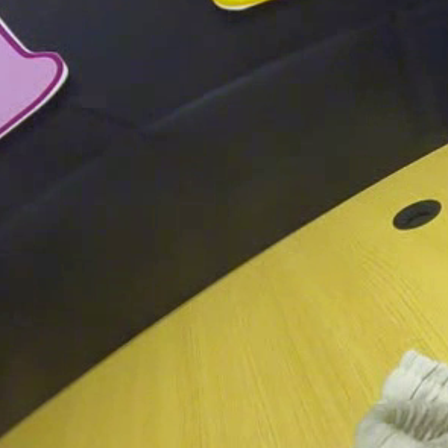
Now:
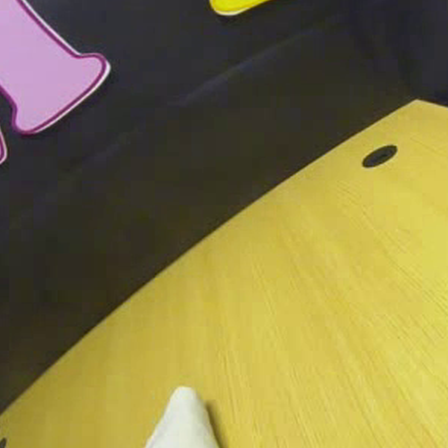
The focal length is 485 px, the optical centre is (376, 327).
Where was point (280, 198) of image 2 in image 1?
[282, 257]
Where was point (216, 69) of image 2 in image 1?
[212, 81]
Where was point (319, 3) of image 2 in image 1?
[350, 6]
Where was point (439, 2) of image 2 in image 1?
out of view
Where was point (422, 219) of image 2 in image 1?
out of view
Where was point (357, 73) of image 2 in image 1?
[389, 101]
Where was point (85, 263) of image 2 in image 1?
[34, 326]
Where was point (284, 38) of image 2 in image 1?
[302, 47]
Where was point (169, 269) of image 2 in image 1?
[137, 339]
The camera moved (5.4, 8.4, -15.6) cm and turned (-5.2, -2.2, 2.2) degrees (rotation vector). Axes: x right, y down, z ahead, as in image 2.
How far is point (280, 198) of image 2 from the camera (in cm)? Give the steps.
Match in image 1: (282, 257)
Lens distortion: too large to triangulate
Estimated depth: about 71.2 cm
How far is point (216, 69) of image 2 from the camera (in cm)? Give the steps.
Match in image 1: (212, 81)
Lens distortion: too large to triangulate
Estimated depth: about 57.1 cm
